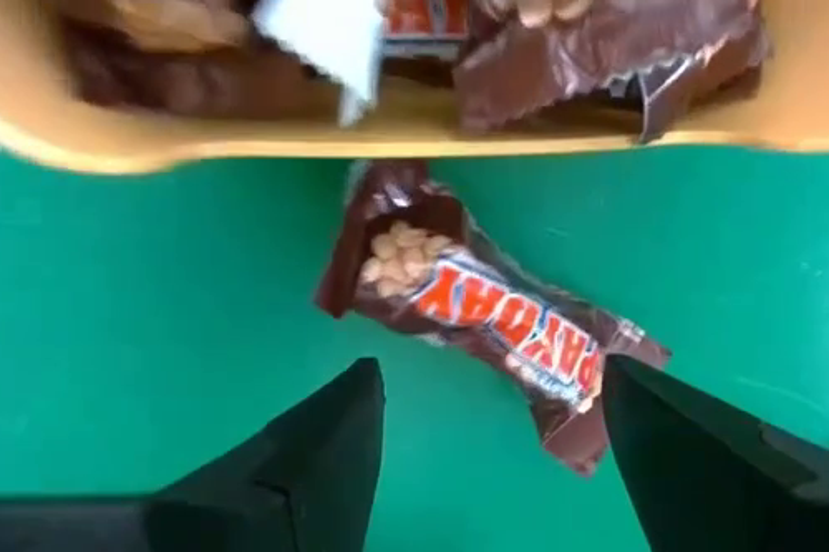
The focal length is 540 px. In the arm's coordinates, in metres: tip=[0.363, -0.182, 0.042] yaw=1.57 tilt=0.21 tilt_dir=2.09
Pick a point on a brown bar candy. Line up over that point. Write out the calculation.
Brown bar candy: pixel (481, 324)
Going straight down, the gripper lands at: (466, 354)
Gap right in the picture ≈ 0.003 m
Gap up in the picture ≈ 0.008 m
Picture right, in the arm's axes = (cos(yaw), sin(yaw)) = (cos(1.57), sin(1.57)) = (0.001, 1.000)
Picture up, in the arm's axes = (-sin(yaw), cos(yaw)) = (-1.000, 0.001)
Move = gap right × picture right + gap up × picture up = 0.003 × (0.001, 1.000) + 0.008 × (-1.000, 0.001) = (-0.008, 0.003) m
New position = tip + move = (0.363, -0.182) + (-0.008, 0.003) = (0.355, -0.179) m
Distance to move = √((-0.008)² + 0.003²) = 0.009 m
Already lined up (within 0.02 m)? 0.009 < 0.02, so yes
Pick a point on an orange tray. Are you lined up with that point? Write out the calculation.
Orange tray: pixel (408, 146)
Going straight down, the gripper lands at: (466, 354)
Gap right in the picture ≈ -0.017 m
Gap up in the picture ≈ 0.048 m
Picture right, in the arm's axes = (cos(yaw), sin(yaw)) = (cos(1.57), sin(1.57)) = (0.001, 1.000)
Picture up, in the arm's axes = (-sin(yaw), cos(yaw)) = (-1.000, 0.001)
Move = gap right × picture right + gap up × picture up = -0.017 × (0.001, 1.000) + 0.048 × (-1.000, 0.001) = (-0.048, -0.017) m
New position = tip + move = (0.363, -0.182) + (-0.048, -0.017) = (0.315, -0.199) m
Distance to move = √((-0.048)² + (-0.017)²) = 0.051 m
Lined up (within 0.02 m)? 0.051 ≥ 0.02, so no
